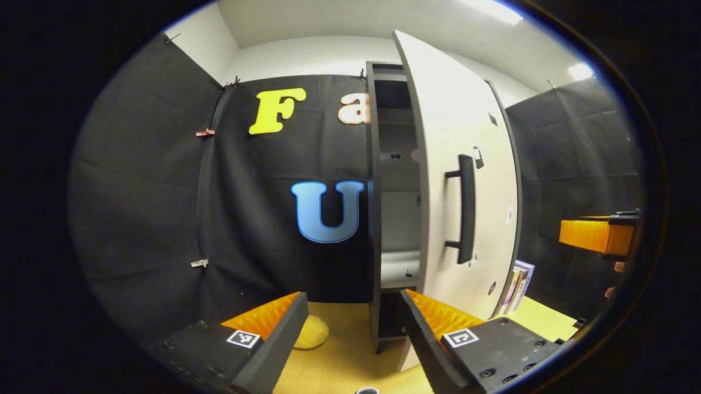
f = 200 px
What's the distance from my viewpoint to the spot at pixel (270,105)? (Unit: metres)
0.834 metres

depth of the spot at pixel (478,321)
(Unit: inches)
2.8 inches

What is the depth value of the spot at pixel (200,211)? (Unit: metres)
0.712 metres

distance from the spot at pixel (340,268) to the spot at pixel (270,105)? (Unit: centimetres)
98.0 centimetres

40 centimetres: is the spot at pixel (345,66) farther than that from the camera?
yes

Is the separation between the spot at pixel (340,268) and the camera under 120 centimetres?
yes

